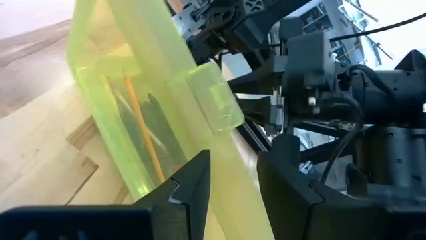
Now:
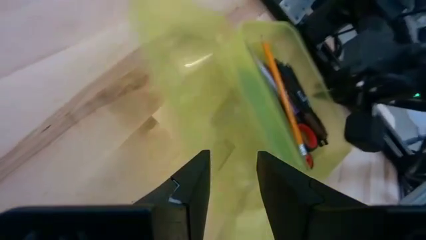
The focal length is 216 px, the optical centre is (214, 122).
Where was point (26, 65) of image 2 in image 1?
out of view
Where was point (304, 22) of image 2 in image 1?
[189, 42]
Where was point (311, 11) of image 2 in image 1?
[198, 32]
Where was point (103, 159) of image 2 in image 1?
out of view
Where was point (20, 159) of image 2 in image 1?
out of view
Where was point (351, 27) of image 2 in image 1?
[228, 50]
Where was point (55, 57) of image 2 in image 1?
out of view
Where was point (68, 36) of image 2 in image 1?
out of view
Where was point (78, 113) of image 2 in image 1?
out of view
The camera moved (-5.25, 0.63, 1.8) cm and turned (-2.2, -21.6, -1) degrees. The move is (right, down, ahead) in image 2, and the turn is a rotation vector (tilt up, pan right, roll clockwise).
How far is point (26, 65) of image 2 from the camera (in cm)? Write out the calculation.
In image 1: out of view, so can't triangulate
Estimated depth ≈ 15.8 cm
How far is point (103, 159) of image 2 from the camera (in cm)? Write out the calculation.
In image 1: out of view, so can't triangulate
Estimated depth ≈ 16.6 cm
